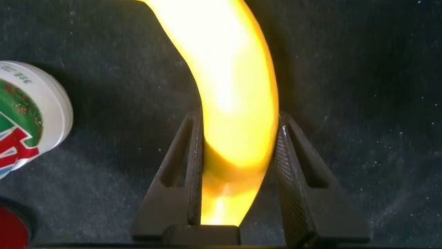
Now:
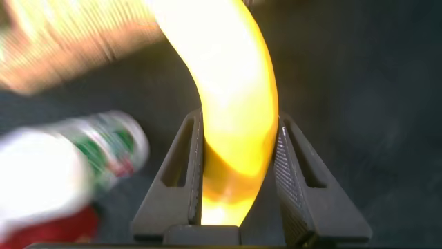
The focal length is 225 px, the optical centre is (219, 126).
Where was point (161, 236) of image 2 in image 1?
on the gripper
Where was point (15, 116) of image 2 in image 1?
out of view
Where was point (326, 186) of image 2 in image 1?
on the gripper
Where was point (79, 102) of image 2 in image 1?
out of view
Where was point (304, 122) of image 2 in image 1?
[364, 34]
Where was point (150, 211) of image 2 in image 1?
on the gripper
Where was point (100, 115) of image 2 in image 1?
out of view
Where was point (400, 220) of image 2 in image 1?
out of view
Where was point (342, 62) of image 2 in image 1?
out of view
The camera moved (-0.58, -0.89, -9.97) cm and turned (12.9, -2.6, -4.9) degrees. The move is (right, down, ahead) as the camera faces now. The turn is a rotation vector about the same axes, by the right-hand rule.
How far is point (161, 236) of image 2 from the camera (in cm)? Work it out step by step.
In image 1: it moves with the camera, so can't triangulate
Estimated depth ≈ 6.5 cm
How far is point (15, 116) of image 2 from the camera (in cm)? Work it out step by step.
In image 1: out of view, so can't triangulate
Estimated depth ≈ 24.8 cm
